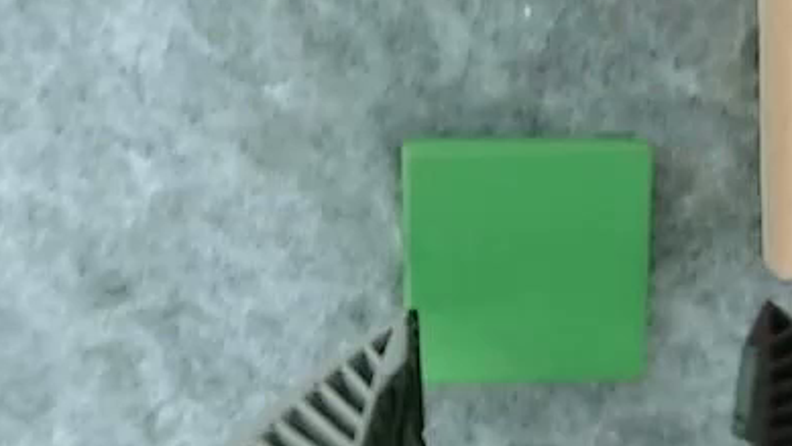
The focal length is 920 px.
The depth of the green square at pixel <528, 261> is one hundred thirty-two millimetres.
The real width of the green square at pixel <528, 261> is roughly thirty-six millimetres.
